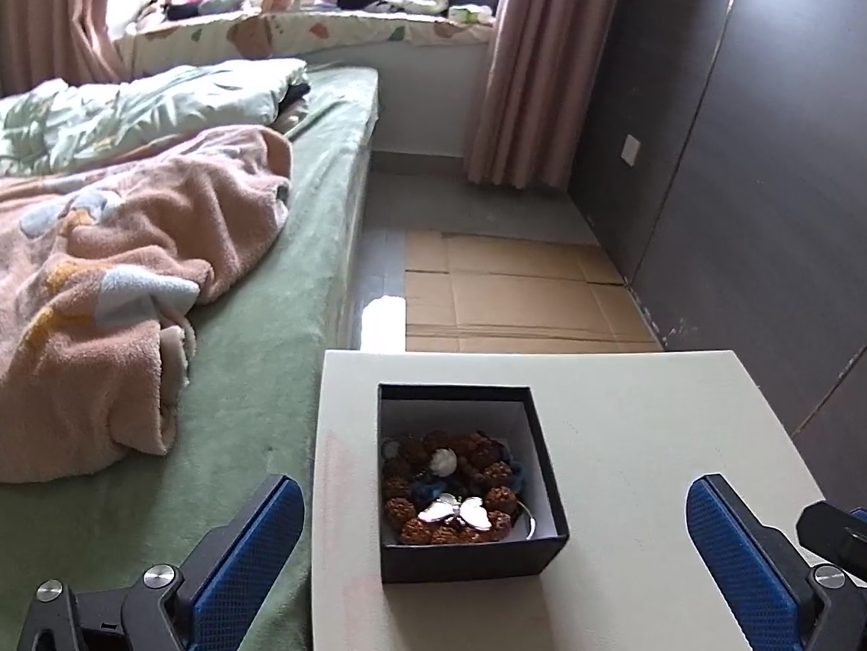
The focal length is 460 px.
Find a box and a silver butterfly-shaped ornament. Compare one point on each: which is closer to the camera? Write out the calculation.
Box: pixel (411, 409), depth ~ 30.9 cm
Silver butterfly-shaped ornament: pixel (449, 507), depth ~ 26.6 cm
Comparison: 26.6 < 30.9
Closer: silver butterfly-shaped ornament
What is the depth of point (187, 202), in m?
0.40
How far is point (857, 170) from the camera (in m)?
0.57
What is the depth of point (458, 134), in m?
1.69
